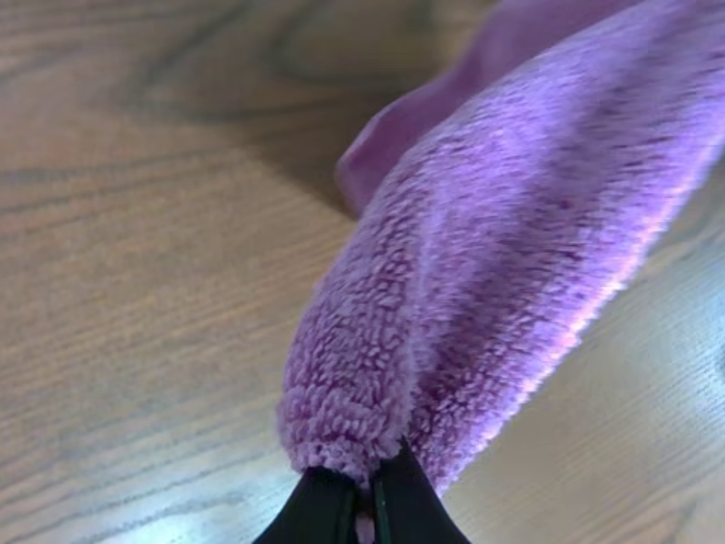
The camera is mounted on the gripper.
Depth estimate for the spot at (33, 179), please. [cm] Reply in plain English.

Along the camera's viewing axis, the spot at (33, 179) is 27.5 cm out.

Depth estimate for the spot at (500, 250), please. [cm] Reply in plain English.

Along the camera's viewing axis, the spot at (500, 250) is 14.4 cm out.

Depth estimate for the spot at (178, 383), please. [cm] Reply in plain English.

Along the camera's viewing axis, the spot at (178, 383) is 29.1 cm out.

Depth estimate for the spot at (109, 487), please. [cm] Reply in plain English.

Along the camera's viewing axis, the spot at (109, 487) is 27.7 cm out.

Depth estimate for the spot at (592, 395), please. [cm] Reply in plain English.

Along the camera's viewing axis, the spot at (592, 395) is 36.8 cm out.

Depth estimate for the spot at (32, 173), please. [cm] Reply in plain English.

Along the camera's viewing axis, the spot at (32, 173) is 27.5 cm out.

